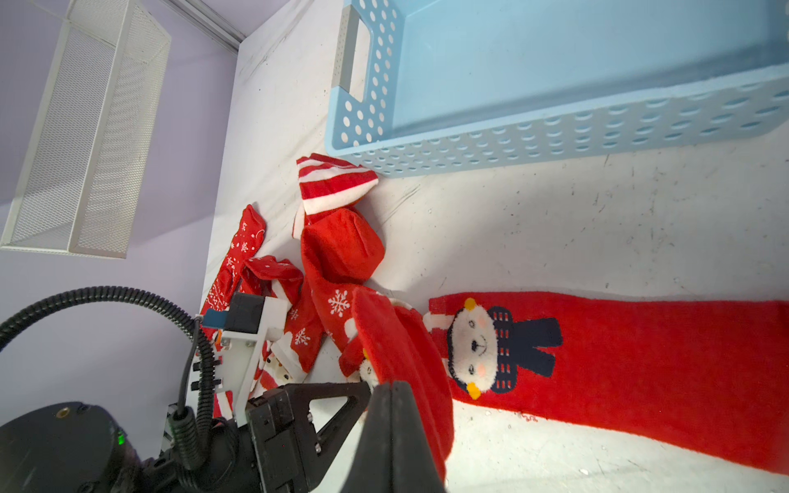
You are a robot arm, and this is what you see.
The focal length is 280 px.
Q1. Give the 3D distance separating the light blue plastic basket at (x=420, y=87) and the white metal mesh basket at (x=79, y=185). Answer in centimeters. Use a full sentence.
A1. The segment joining the light blue plastic basket at (x=420, y=87) and the white metal mesh basket at (x=79, y=185) has a length of 51.7 cm.

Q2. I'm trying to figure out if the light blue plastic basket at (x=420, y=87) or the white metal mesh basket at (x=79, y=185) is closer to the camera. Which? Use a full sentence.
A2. When the light blue plastic basket at (x=420, y=87) and the white metal mesh basket at (x=79, y=185) are compared by distance to the camera, the closer is the light blue plastic basket.

